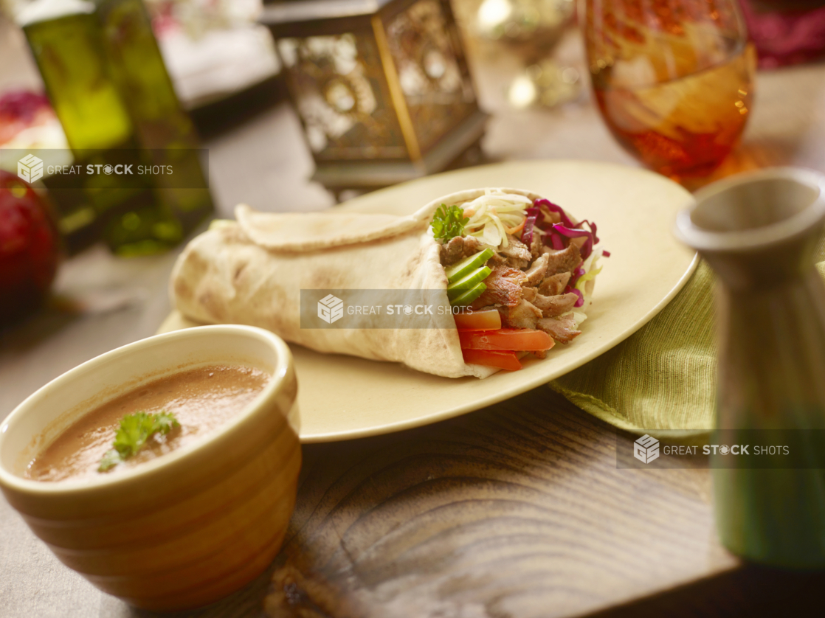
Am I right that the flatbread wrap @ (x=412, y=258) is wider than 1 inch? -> Yes.
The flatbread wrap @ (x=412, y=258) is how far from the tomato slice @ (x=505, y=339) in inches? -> 2.7 inches.
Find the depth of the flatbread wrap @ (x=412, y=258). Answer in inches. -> 19.9 inches.
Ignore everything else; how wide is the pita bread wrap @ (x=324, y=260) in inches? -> 2.7 inches.
